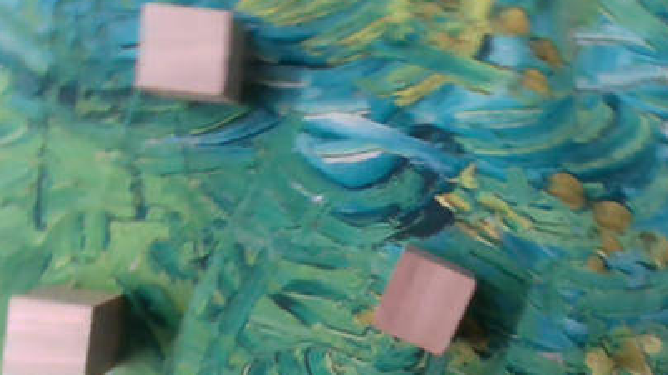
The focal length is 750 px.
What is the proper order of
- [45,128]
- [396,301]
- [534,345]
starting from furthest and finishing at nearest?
1. [45,128]
2. [534,345]
3. [396,301]

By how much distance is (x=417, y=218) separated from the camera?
0.948ft

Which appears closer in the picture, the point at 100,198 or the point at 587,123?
the point at 587,123

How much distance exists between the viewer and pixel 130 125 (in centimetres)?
30.1

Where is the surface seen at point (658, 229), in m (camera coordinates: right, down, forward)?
(0.124, 0.016, 0.278)

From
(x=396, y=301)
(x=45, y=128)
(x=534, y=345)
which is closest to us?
(x=396, y=301)

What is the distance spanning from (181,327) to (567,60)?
0.596ft

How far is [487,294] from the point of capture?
28.6cm

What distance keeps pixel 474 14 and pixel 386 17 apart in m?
0.034

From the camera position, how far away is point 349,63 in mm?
291

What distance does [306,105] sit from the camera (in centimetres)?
29.3

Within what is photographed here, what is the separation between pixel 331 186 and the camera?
293mm

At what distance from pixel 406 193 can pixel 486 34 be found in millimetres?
68

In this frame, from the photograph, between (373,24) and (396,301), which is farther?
(373,24)

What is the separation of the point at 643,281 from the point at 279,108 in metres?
0.155

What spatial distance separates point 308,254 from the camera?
0.294 meters

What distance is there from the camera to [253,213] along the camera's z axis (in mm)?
297

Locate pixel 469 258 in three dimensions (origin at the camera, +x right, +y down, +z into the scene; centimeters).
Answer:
(5.3, 2.7, 28.7)

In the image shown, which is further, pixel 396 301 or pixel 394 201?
pixel 394 201

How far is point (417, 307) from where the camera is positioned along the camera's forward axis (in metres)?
0.262

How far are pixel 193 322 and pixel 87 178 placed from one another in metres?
0.070

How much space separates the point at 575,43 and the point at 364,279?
12.1 centimetres

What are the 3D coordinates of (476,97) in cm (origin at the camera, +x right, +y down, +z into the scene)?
(5.4, -3.5, 28.4)
